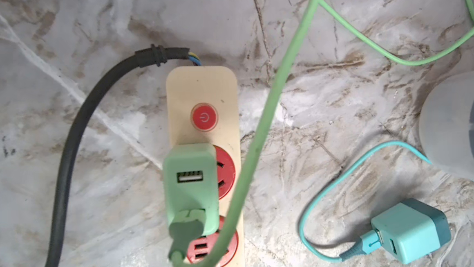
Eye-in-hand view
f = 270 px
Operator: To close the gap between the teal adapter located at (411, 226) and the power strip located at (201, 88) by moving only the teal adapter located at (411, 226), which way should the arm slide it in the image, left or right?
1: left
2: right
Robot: 1
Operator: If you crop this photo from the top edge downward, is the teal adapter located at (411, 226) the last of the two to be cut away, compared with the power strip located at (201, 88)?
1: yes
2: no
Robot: 1
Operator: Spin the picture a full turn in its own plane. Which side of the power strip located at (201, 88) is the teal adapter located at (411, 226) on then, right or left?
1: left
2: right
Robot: 2
